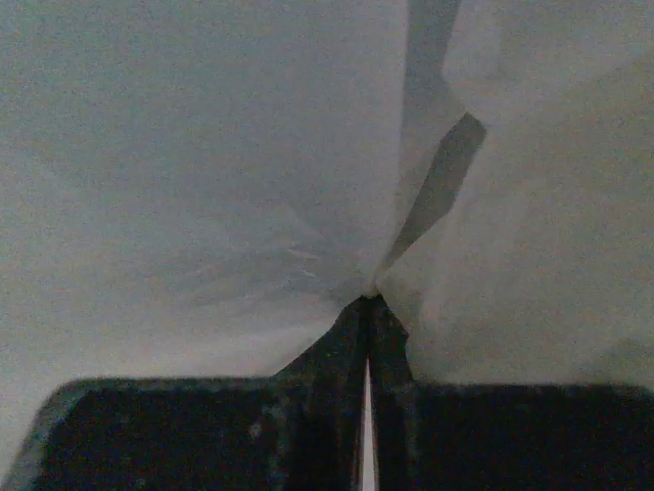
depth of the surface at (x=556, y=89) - 11.6 centimetres.
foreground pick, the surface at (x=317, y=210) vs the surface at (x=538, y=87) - The surface at (x=538, y=87).
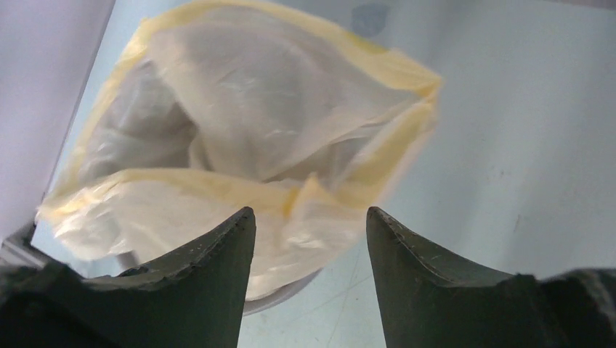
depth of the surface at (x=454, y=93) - 46.5 centimetres.
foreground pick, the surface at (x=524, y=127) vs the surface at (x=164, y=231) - The surface at (x=164, y=231).
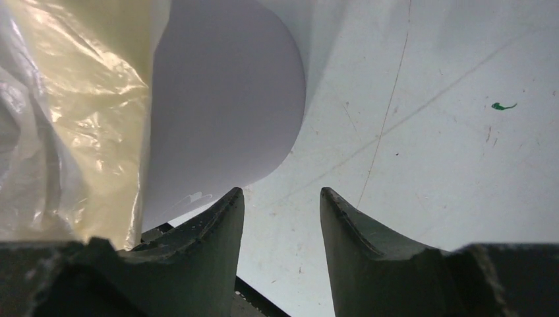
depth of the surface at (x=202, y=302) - 7.2 centimetres.
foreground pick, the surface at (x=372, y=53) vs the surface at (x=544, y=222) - The surface at (x=544, y=222).
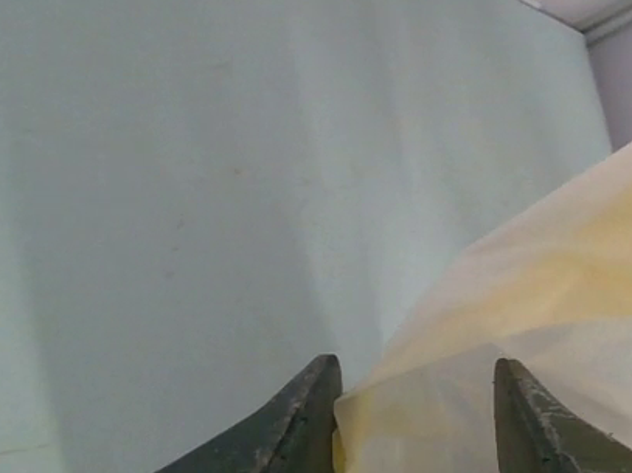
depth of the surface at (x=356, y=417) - 14.3 centimetres.
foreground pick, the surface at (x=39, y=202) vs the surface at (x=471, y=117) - The surface at (x=39, y=202).
